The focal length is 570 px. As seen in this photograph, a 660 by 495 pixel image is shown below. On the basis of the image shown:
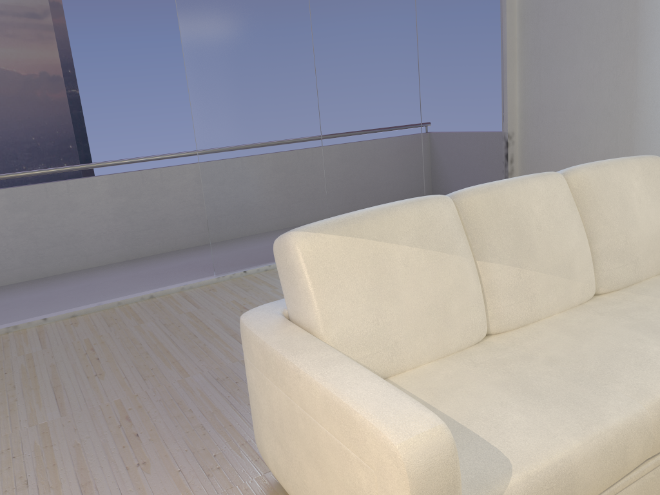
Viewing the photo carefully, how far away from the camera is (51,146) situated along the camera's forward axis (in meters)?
9.47

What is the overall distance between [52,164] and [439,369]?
939 centimetres

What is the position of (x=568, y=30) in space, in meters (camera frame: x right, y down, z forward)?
(2.01, -1.82, 4.80)

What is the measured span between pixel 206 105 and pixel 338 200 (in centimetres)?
128

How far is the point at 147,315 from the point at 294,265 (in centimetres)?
224

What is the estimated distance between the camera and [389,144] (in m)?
4.77

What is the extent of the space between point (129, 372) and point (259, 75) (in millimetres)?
2299

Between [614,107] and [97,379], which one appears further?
[614,107]

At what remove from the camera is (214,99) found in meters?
3.95

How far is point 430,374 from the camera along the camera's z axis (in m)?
1.68

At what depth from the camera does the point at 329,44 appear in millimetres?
4332

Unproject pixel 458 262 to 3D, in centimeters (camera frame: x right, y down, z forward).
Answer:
(42, 5, 185)

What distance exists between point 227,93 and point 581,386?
316cm

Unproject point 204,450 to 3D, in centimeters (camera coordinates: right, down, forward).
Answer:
(-46, 74, 209)

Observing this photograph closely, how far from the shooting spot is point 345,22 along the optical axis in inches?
172

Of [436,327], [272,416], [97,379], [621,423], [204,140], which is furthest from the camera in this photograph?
[204,140]

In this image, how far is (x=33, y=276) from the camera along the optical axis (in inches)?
179

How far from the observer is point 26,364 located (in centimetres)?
300

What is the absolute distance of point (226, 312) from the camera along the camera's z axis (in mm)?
3511

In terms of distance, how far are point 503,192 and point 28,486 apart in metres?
1.94

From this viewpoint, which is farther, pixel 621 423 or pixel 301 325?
pixel 301 325

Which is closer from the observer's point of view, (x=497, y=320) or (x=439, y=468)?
(x=439, y=468)

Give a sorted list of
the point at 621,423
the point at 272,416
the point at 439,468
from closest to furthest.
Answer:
the point at 439,468
the point at 621,423
the point at 272,416
